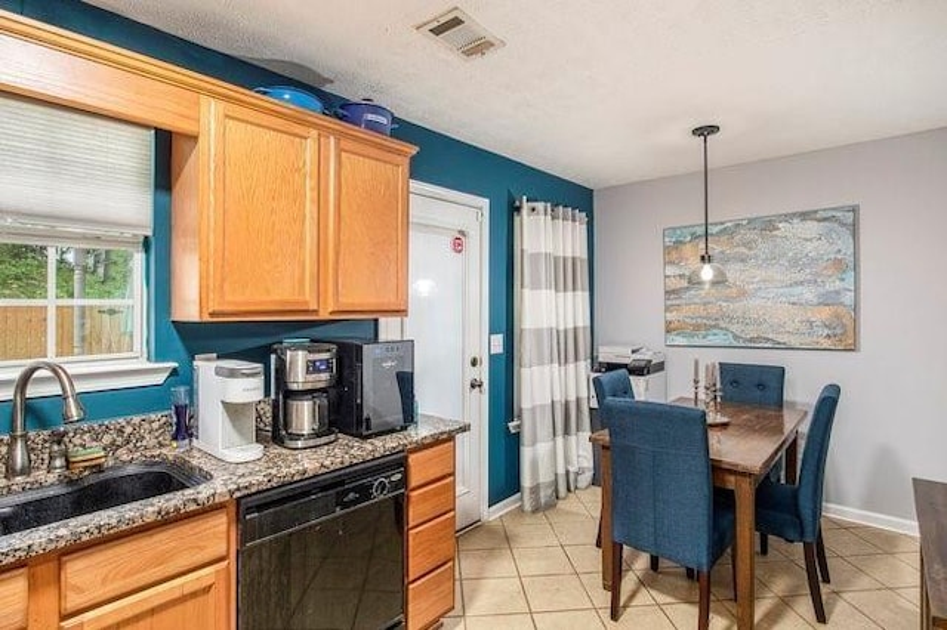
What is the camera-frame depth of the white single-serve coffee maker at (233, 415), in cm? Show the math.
Edges: (228, 358), (228, 462)
Physical size across the line of sight ≈ 37.3 cm
Size in pixels = 462 - 358 = 104 px
Focal length ≈ 520 px
Distance = focal length * physical size / size in pixels = 520 * 37.3 / 104 = 186.5 cm
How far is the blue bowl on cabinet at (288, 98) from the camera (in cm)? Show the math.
Edges: (253, 89), (324, 111)
Physical size across the line of sight ≈ 29.7 cm
Size in pixels = sqrt((324 - 253)^2 + (111 - 89)^2) = 74 px
Distance = focal length * physical size / size in pixels = 520 * 29.7 / 74 = 208.7 cm
